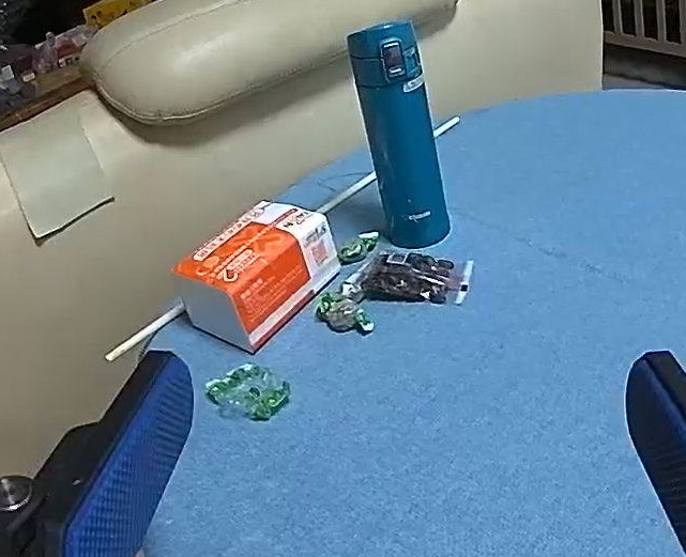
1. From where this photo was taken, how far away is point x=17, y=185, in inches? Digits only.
27.0
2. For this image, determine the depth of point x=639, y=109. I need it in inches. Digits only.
31.1
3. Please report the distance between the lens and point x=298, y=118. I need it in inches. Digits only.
32.7
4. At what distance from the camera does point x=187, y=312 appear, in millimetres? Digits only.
651
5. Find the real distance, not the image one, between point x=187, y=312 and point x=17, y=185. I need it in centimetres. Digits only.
25.8
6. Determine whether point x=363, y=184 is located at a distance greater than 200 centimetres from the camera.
no
